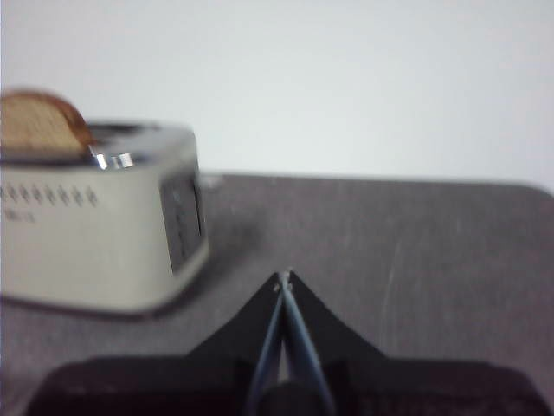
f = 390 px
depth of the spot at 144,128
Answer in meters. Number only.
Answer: 0.425
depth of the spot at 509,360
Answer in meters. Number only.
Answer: 0.348
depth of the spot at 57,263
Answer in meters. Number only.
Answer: 0.378
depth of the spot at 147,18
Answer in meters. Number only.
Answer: 0.745
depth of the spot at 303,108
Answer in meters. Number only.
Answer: 0.760
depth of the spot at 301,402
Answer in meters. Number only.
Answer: 0.098
